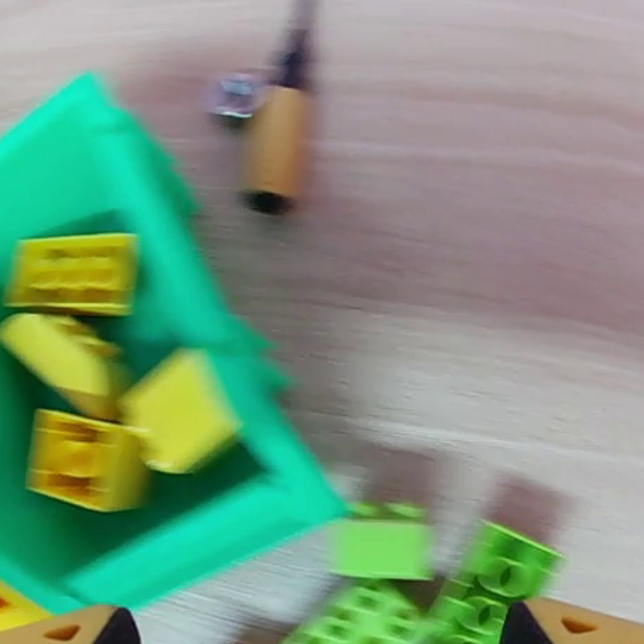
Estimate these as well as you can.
### Which way, left or right, should you tell someone standing behind the camera and facing the same way to turn so the green container at pixel 77,169 is straight ahead? Answer in JSON.
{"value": "left"}

### Panning which way, left or right, would be sensible if you want the green container at pixel 77,169 centred in the shot? Answer in JSON.
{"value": "left"}

